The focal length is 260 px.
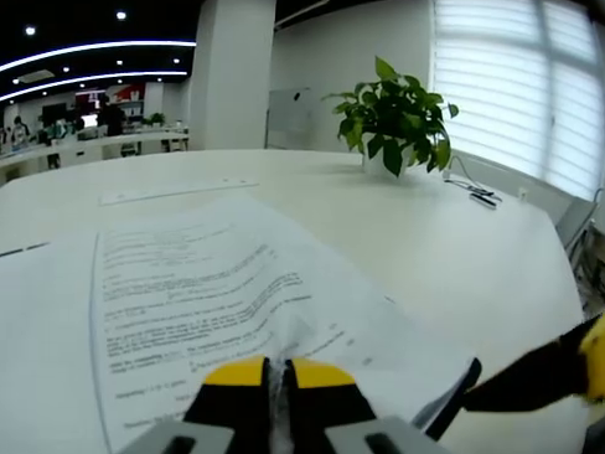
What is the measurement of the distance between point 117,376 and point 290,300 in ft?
0.366

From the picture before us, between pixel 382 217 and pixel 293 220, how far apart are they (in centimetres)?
14.7

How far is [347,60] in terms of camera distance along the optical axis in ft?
8.547

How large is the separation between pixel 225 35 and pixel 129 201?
2.725 meters

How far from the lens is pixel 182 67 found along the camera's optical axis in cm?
530.1

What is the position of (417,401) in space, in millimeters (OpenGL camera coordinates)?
(57, -81, -95)

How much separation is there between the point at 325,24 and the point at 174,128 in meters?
3.419

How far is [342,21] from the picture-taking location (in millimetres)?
2522

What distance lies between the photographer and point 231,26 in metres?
2.111

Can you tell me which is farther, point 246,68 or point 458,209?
point 246,68

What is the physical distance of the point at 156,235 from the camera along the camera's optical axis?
0.222 metres

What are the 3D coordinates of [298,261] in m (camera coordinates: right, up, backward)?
(-0.003, -0.027, -0.206)

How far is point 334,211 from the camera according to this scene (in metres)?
0.384

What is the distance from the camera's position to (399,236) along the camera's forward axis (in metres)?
0.323

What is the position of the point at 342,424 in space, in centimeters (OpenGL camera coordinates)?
(1.3, -5.4, -5.6)

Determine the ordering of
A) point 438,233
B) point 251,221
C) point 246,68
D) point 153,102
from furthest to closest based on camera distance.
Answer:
point 153,102 → point 246,68 → point 438,233 → point 251,221

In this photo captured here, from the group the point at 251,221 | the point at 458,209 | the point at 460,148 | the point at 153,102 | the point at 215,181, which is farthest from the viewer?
the point at 153,102

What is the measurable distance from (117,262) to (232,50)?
9.453ft

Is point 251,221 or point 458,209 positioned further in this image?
point 458,209

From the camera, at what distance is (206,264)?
18.9 cm

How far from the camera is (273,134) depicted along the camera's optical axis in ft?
12.048

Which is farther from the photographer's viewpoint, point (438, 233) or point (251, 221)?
point (438, 233)

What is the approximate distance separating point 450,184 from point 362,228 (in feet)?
2.797
